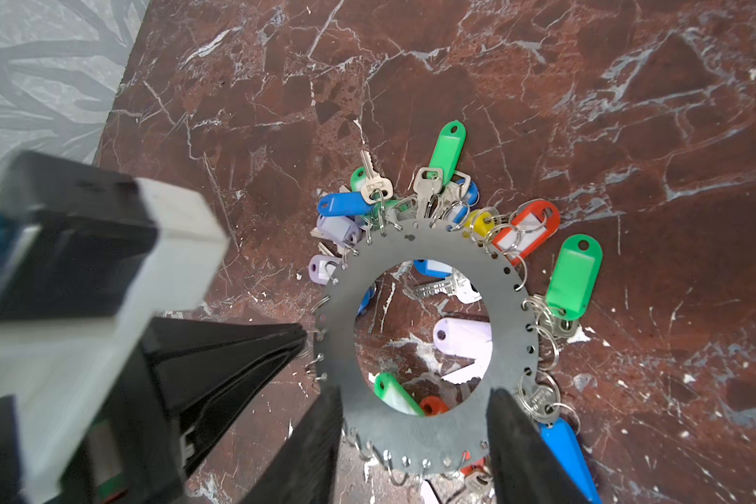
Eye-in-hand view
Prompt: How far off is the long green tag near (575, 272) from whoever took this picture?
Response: 192 mm.

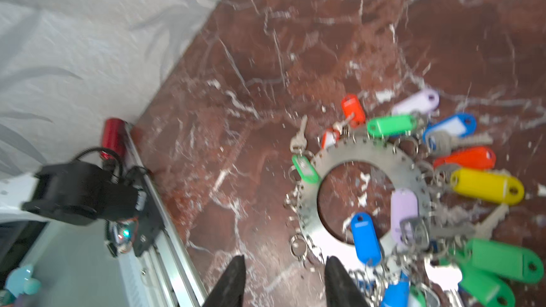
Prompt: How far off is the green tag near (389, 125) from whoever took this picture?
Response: 231 mm.

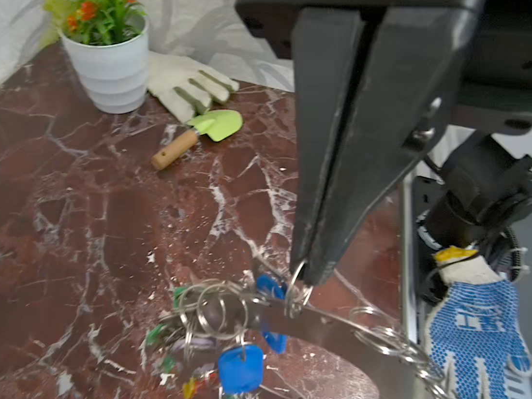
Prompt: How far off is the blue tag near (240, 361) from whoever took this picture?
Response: 146 mm.

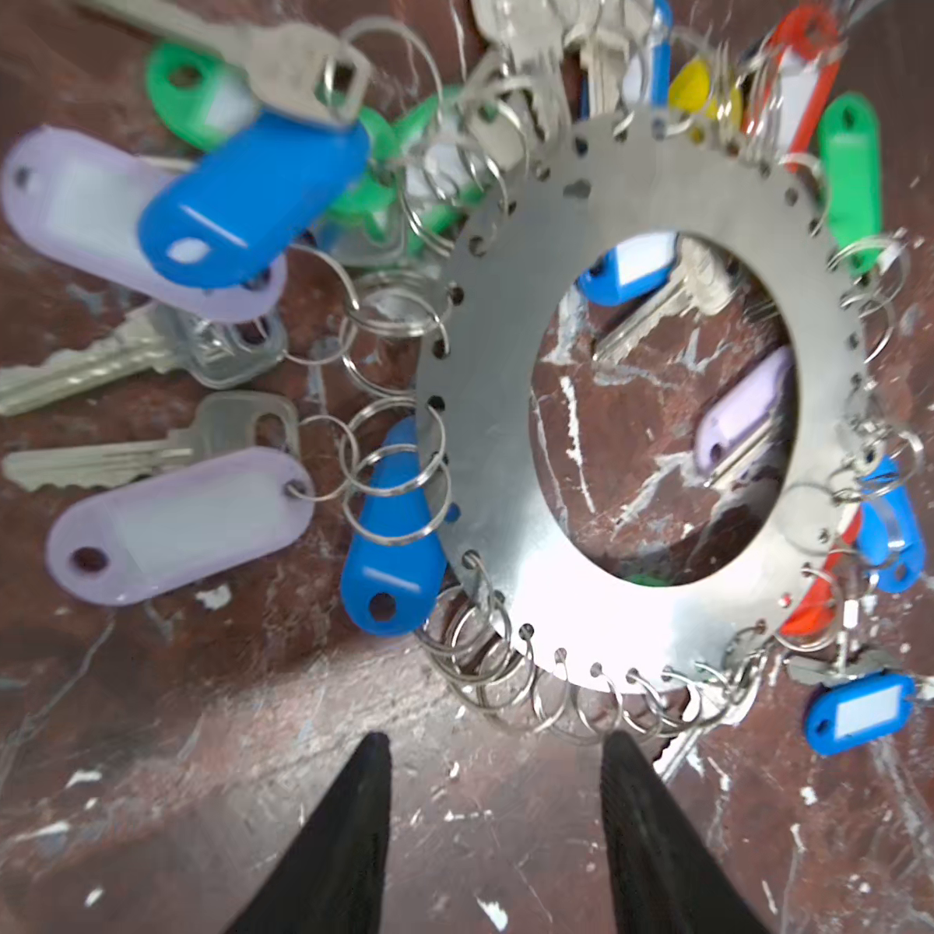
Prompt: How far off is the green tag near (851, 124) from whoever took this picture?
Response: 160 mm.

